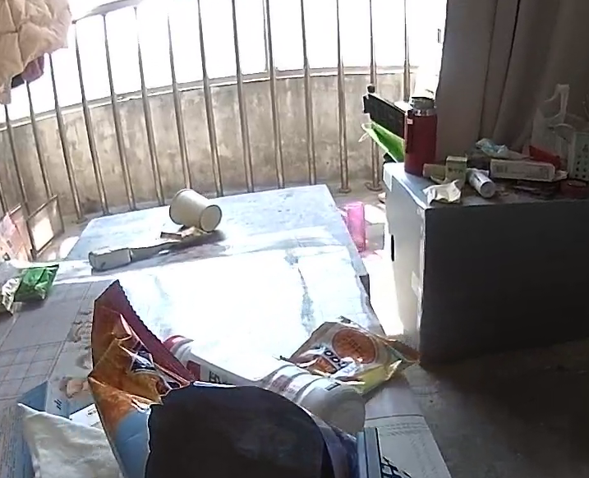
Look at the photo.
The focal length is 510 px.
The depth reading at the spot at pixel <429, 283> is 1.1 m.
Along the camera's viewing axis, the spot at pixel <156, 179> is 2.4 m out.
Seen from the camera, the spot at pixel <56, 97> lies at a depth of 2.2 m.
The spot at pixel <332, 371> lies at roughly 0.4 m from the camera.
